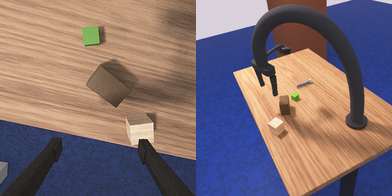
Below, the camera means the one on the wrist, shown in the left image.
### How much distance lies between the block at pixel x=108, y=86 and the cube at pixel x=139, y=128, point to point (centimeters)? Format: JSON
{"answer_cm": 11.7}

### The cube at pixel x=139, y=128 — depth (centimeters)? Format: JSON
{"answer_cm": 26.1}

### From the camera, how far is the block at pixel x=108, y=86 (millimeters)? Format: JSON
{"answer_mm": 217}

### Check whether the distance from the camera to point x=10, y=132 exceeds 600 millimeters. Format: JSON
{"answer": true}

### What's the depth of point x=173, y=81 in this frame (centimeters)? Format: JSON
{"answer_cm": 28.0}

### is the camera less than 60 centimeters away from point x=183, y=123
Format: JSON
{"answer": true}

